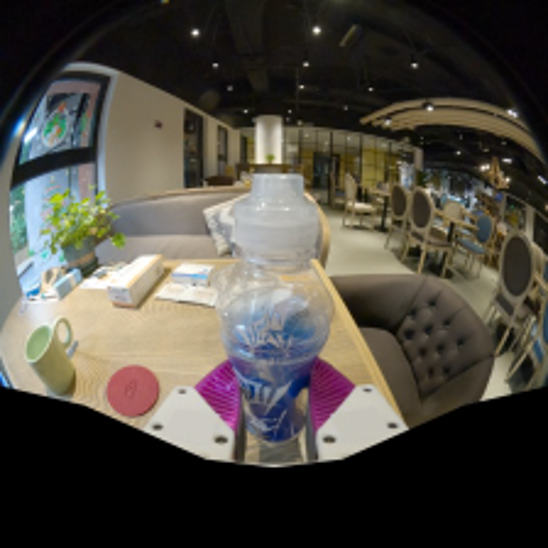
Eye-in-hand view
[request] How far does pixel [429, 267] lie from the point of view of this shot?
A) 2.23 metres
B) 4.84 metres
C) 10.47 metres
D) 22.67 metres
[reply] A
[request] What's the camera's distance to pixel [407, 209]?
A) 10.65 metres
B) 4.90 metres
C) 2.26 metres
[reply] C
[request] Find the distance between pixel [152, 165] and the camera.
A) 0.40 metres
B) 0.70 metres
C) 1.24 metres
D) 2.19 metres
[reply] D
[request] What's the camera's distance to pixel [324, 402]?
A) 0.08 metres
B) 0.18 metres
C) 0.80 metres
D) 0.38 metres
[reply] A
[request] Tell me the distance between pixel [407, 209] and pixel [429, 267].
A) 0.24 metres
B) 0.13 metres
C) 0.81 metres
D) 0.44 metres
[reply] C
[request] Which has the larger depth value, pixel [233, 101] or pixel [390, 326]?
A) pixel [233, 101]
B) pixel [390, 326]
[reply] A
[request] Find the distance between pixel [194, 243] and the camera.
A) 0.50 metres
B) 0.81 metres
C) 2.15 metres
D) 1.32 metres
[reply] D
